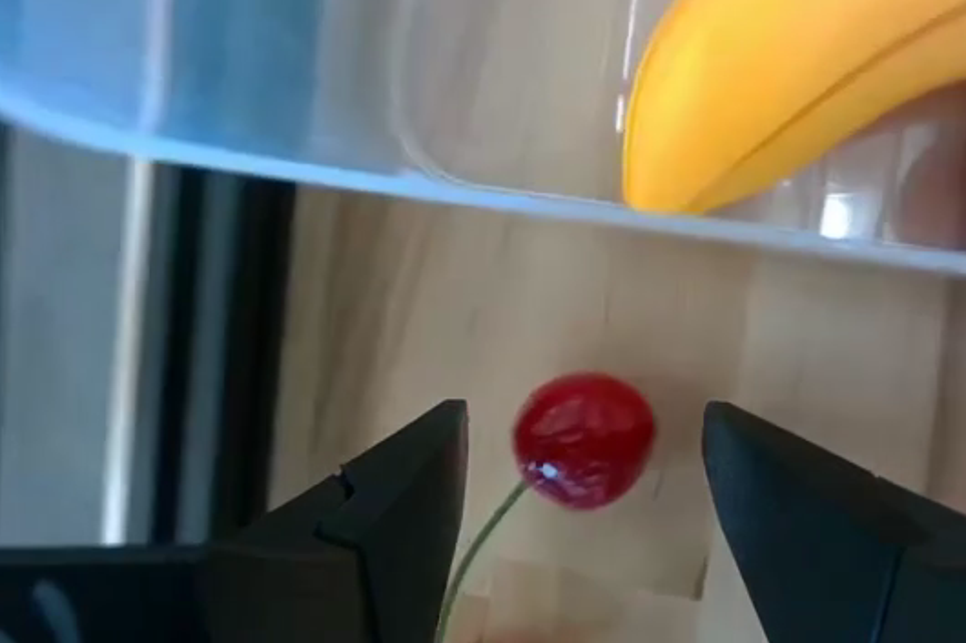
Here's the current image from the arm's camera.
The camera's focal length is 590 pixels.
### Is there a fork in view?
No, there isn't.

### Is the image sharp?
No, it's somewhat blurry.

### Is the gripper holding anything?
No, its open jaws aren't gripping anything.

### how much left or right till im lined up with the small round red fruit at (582, 438)
left: 0.2cm

### What's the range from the camera to the small round red fruit at (582, 438)?
~10.1cm

